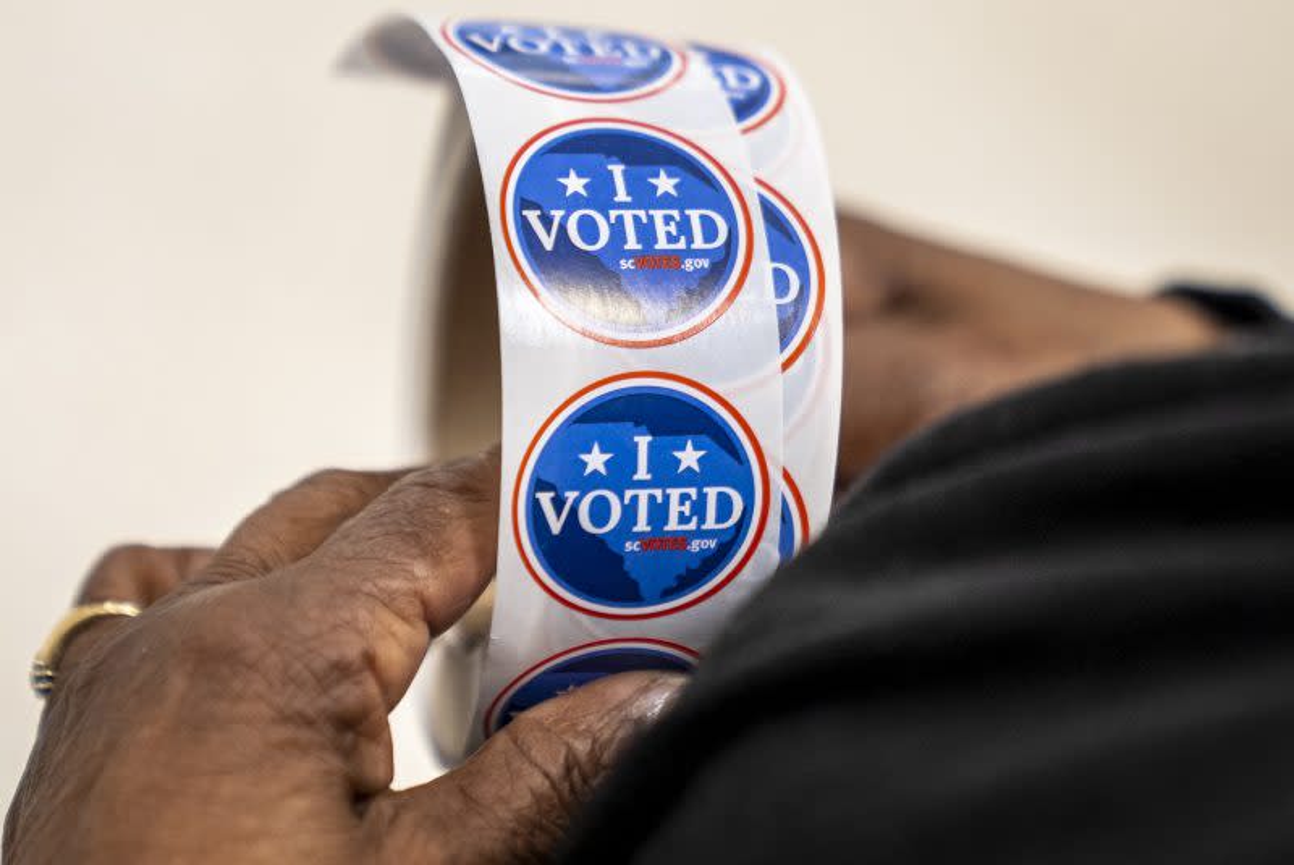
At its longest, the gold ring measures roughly 2.3 cm.
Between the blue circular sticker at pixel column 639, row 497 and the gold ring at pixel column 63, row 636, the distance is 11.2 cm.
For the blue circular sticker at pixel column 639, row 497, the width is 4.7 cm.
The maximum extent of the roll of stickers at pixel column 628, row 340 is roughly 11.6 cm.
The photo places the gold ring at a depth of 36.9 cm.
